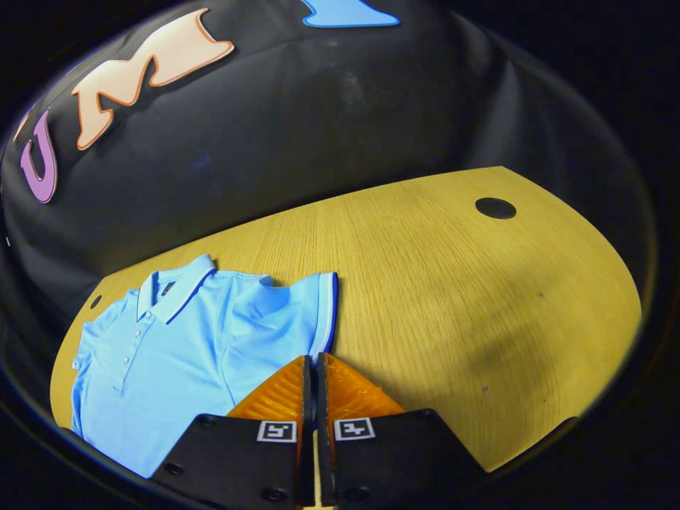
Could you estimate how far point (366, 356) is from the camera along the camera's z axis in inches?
5.31

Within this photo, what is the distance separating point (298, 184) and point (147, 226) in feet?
1.07

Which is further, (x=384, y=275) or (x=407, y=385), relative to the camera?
(x=384, y=275)

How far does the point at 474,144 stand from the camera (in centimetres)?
33.7

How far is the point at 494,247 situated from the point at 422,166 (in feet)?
0.79

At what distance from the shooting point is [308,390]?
90 mm

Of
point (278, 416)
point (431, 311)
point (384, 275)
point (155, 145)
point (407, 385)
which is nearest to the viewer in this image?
point (278, 416)

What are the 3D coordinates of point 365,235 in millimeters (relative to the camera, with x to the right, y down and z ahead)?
(29, -25, 254)

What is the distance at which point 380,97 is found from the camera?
264mm

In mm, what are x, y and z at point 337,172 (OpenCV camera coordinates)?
(-1, -152, 348)

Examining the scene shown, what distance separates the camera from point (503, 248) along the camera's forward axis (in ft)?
0.60

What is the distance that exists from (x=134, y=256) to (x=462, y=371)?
2.062 ft

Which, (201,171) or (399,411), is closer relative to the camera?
(399,411)

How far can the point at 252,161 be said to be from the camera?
1.012 ft

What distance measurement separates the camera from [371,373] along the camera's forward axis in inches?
4.87

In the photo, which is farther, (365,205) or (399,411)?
(365,205)

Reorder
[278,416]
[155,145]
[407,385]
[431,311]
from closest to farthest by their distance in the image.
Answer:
[278,416] → [407,385] → [431,311] → [155,145]

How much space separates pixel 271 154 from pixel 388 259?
0.25 metres

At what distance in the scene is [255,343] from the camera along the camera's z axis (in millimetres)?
156

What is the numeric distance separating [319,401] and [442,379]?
76 millimetres

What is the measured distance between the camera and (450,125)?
1.004ft

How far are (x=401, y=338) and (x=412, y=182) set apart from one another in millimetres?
297

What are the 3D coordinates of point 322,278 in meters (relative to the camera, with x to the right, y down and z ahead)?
(-0.015, 0.023, 0.194)
